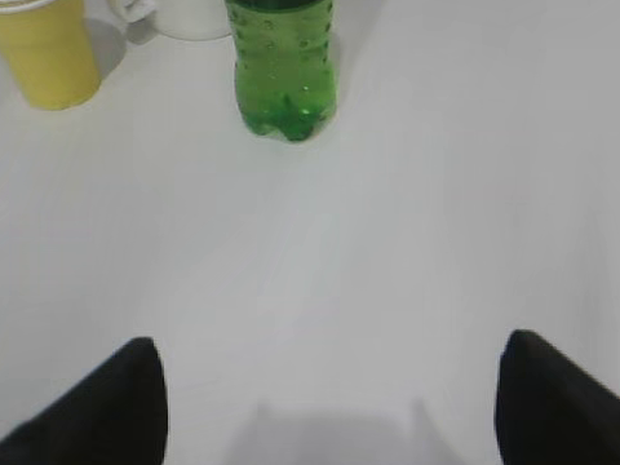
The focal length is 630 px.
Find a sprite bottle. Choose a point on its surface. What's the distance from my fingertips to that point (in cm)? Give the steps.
Where the fingertips would meet: at (336, 384), depth ≈ 12.1 cm
Sprite bottle: at (280, 4), depth ≈ 31.0 cm
Ahead = object depth - fingertip depth = 31.0 - 12.1 = 18.9 cm
Right of the fingertips ≈ -2.9 cm
Down from the fingertips ≈ -14.6 cm
Distance = √(ahead² + right² + down²) = √(18.9² + (-2.9)² + (-14.6)²) = 24.1 cm
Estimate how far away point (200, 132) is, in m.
0.387
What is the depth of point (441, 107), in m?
0.403
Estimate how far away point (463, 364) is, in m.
0.301
